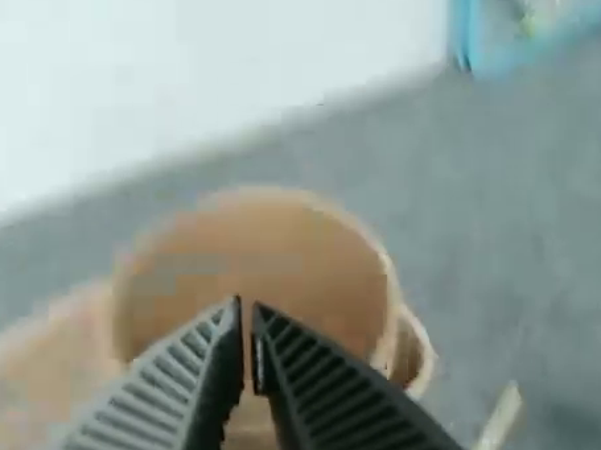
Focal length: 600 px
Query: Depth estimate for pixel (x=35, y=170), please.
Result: 423 mm.
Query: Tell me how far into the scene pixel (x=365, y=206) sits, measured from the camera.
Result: 422 mm.
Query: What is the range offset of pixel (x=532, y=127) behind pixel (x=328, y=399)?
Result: 399 mm.
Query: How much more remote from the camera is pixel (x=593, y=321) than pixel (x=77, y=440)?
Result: 267 mm.
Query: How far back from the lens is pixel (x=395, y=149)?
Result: 471 mm.
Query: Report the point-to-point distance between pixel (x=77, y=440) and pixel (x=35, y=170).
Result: 378 mm.
